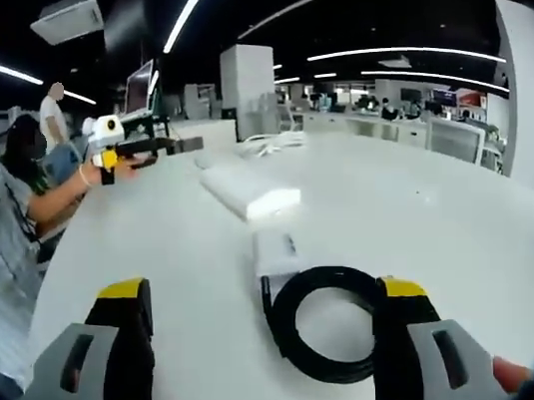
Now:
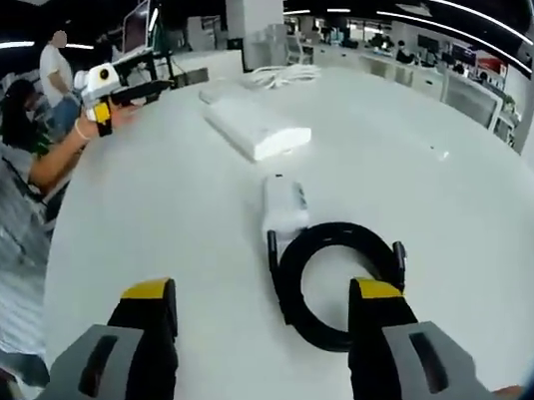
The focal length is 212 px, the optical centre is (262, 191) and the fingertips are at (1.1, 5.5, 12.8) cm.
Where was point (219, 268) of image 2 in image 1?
[213, 313]
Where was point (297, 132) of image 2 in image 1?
[287, 192]
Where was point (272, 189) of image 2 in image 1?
[263, 239]
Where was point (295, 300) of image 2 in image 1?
[290, 336]
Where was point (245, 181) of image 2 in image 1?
[238, 238]
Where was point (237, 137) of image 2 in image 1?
[230, 198]
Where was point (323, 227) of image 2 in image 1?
[315, 271]
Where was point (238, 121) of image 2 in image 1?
[231, 184]
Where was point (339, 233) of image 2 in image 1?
[332, 276]
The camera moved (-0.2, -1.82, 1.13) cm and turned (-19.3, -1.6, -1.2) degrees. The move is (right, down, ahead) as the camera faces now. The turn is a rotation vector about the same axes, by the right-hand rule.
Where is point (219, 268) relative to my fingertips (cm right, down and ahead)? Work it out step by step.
Match in image 1: (213, 313)
Lens distortion: too large to triangulate
Depth ~ 15.8 cm
Right of the camera ~ -3.4 cm
Down from the camera ~ 6.2 cm
Offset = (right, down, depth) - fingertips = (-3.4, 6.2, 15.8) - (1.1, 5.5, 12.8) = (-4.5, 0.7, 3.0) cm
Would closing now pinch that exact spot? no
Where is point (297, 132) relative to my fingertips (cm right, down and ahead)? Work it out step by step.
Match in image 1: (287, 192)
Lens distortion: too large to triangulate
Depth ~ 26.4 cm
Right of the camera ~ 4.6 cm
Down from the camera ~ -7.7 cm
Offset = (right, down, depth) - fingertips = (4.6, -7.7, 26.4) - (1.1, 5.5, 12.8) = (3.5, -13.2, 13.6) cm
Would closing now pinch that exact spot? no
